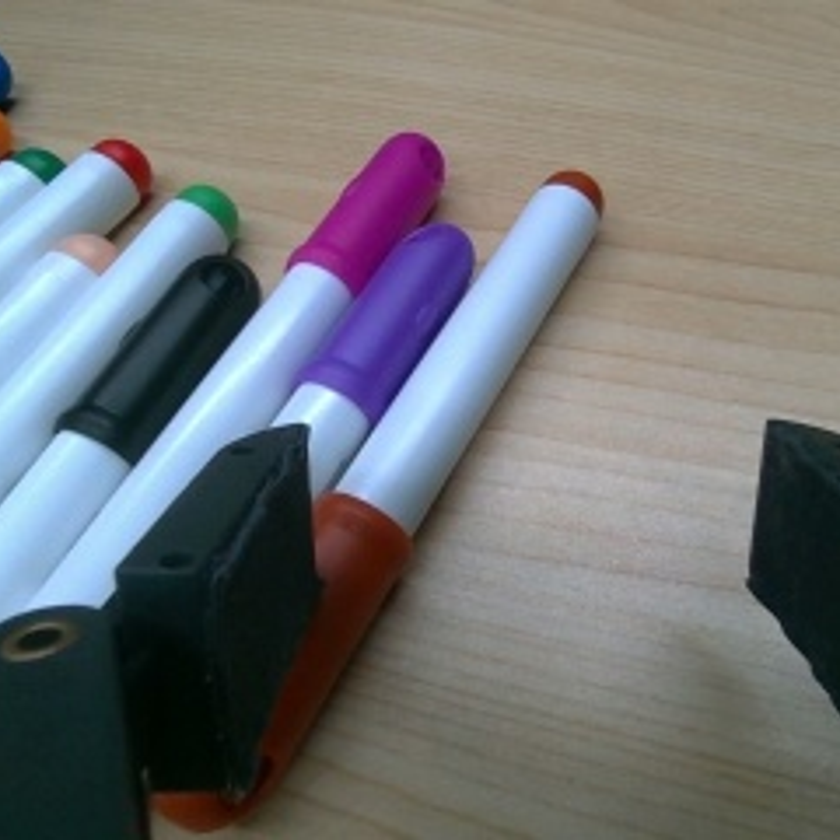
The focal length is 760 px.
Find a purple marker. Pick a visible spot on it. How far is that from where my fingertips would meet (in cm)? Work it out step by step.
Where the fingertips would meet: at (531, 464), depth ≈ 11.2 cm
Purple marker: at (355, 372), depth ≈ 13.0 cm
Forward = object depth - fingertip depth = 13.0 - 11.2 = 1.8 cm
Right of the fingertips ≈ -2.9 cm
Down from the fingertips ≈ -1.5 cm
Distance = √(forward² + right² + down²) = √(1.8² + (-2.9)² + (-1.5)²) = 3.7 cm
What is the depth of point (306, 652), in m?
0.089
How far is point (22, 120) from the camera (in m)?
0.205
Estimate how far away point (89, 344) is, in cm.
13.7
